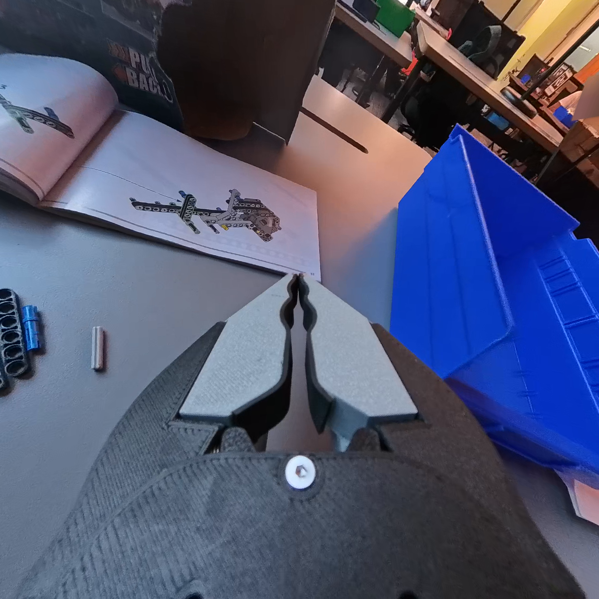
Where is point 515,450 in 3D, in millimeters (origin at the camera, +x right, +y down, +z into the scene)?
(160, 112, 186)

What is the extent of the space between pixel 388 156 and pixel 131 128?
0.381m

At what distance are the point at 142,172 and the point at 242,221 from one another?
0.083 m

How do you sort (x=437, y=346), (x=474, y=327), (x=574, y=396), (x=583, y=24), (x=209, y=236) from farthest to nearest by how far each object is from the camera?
(x=583, y=24)
(x=574, y=396)
(x=209, y=236)
(x=437, y=346)
(x=474, y=327)

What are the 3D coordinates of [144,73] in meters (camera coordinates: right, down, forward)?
(-0.127, -0.185, 0.206)

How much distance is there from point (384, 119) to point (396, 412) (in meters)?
2.021

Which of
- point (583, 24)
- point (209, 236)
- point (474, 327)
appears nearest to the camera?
point (474, 327)

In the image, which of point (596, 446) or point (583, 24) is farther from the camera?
point (583, 24)

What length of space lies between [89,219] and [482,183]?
40.0 centimetres

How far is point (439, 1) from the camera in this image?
320.2cm

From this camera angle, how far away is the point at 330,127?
15.17 inches

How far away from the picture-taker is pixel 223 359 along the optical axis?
0.080 m

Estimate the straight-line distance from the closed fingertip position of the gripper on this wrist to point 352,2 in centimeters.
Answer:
184.6

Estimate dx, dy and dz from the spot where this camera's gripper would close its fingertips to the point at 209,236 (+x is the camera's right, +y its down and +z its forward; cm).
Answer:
(-7.0, -3.5, 4.3)

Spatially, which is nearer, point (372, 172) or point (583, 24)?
point (372, 172)

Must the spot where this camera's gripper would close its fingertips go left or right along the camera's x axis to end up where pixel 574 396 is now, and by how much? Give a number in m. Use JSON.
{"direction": "right", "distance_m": 0.261}

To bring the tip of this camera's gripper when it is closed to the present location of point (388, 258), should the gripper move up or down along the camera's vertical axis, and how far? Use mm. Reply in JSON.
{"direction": "up", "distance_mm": 32}

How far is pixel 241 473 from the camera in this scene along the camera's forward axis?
0.049m

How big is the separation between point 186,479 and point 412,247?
25.9cm

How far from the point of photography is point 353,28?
113.0 cm

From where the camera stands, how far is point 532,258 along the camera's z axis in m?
0.342

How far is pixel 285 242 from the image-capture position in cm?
22.7

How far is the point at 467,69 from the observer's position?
1294mm

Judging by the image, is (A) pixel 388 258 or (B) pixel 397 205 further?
(B) pixel 397 205

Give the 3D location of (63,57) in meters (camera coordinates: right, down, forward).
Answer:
(-0.191, -0.196, 0.204)

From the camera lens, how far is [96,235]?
0.163 meters

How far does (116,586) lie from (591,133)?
2.883 metres
